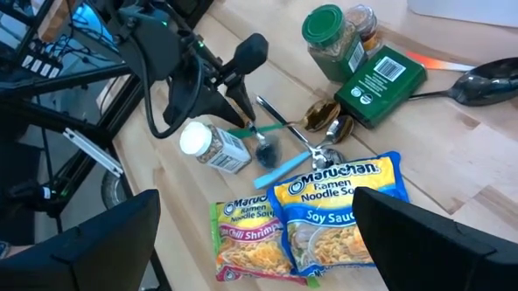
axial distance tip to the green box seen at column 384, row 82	9.0 in
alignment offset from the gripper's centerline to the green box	right: 6.0 in / up: 0.8 in
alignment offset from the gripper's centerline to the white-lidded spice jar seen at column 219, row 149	left: 1.4 in / down: 2.7 in
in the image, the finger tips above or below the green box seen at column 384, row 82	below
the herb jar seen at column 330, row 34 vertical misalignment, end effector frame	up: 2.7 in
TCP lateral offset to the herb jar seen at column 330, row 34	right: 3.3 in
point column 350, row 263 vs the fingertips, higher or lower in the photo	lower
